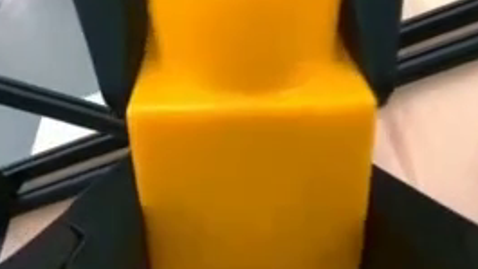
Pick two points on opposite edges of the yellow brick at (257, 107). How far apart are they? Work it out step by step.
True size ≈ 3.2 cm
Edge pixels: (131, 98), (376, 117)
Apparent size = √((376 - 131)² + (117 - 98)²) = 246 px
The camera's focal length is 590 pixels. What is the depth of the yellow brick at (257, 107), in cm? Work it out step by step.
Distance from the camera = focal length × true size / apparent size = 590 × 3.2 / 246 = 7.7 cm
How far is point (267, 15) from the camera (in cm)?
7.2
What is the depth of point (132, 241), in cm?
7.1
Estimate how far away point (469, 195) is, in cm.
44.1
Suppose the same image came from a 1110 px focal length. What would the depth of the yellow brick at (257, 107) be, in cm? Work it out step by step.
Distance from the camera = focal length × true size / apparent size = 1110 × 3.2 / 246 = 14.4 cm
